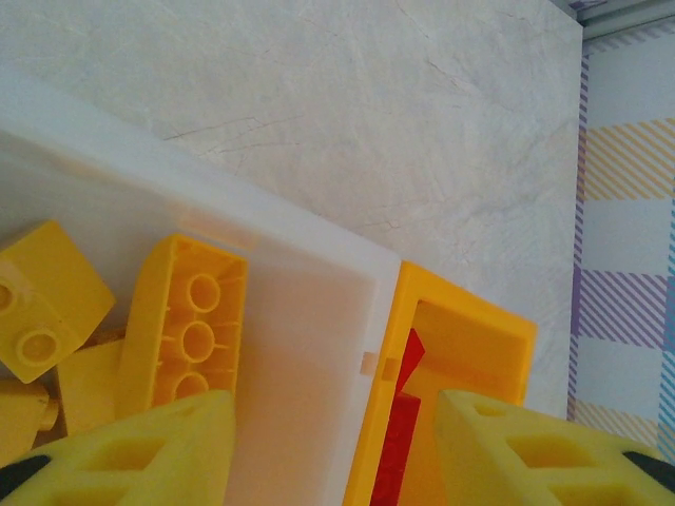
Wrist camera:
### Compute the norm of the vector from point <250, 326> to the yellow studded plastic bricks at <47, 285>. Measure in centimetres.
approx. 7.0 centimetres

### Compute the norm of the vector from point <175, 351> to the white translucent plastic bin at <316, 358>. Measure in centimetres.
approx. 4.4 centimetres

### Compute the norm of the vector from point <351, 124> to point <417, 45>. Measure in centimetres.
approx. 7.9 centimetres

